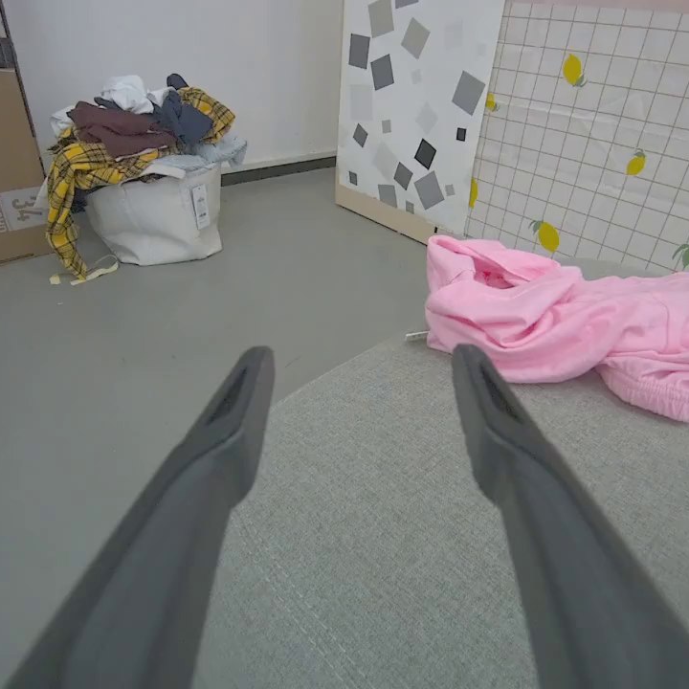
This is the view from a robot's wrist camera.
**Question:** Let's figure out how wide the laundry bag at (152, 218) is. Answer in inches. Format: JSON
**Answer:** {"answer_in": 13}

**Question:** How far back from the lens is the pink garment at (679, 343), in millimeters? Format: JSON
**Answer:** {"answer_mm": 312}

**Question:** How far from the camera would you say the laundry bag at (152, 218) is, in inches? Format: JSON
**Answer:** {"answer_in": 48}

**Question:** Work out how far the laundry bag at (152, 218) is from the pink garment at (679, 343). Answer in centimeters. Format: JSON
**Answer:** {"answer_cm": 120}

